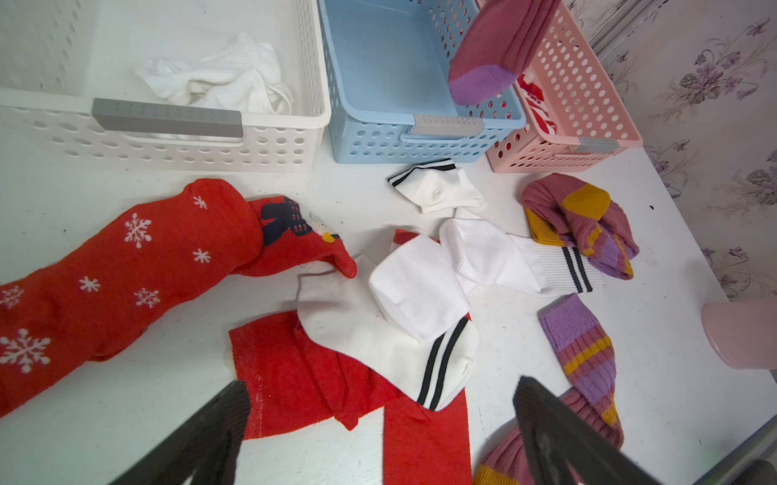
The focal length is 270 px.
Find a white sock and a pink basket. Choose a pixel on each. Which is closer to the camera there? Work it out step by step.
White sock: pixel (341, 317), depth ≈ 22.9 cm
Pink basket: pixel (586, 110), depth ≈ 43.9 cm
Compare the depths: 22.9 < 43.9
Answer: white sock
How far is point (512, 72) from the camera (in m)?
0.27
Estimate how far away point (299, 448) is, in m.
0.21
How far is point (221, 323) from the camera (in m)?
0.22
